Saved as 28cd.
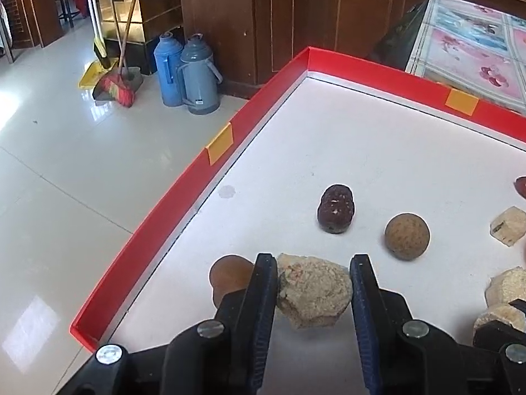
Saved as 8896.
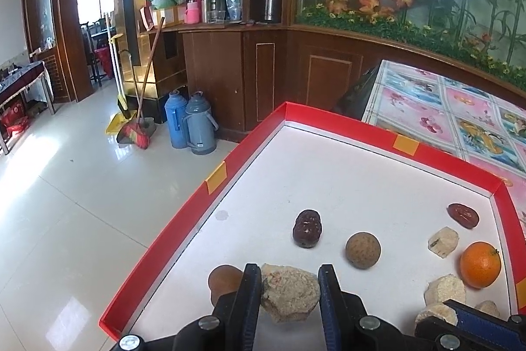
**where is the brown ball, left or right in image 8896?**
right

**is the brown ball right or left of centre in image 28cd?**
right

